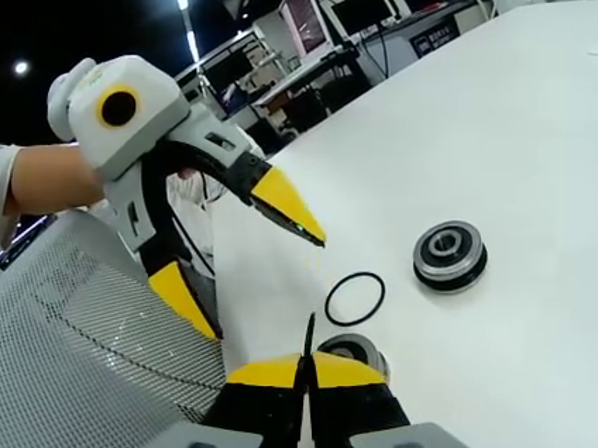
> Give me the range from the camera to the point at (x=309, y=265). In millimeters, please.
248
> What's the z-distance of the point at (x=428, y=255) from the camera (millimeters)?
157
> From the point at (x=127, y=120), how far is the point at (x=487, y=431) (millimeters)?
244
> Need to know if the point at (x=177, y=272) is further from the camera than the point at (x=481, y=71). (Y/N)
N
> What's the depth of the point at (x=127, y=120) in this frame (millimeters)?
153
